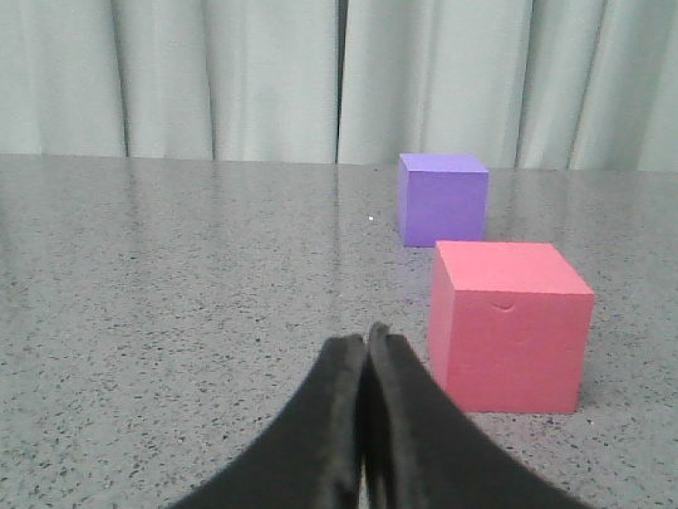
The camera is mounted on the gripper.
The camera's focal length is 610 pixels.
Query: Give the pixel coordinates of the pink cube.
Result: 510,324
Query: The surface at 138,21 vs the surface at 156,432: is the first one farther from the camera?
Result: yes
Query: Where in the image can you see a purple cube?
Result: 441,197
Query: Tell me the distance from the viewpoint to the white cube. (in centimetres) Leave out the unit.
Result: not visible
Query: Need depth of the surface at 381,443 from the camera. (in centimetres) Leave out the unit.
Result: 9.3
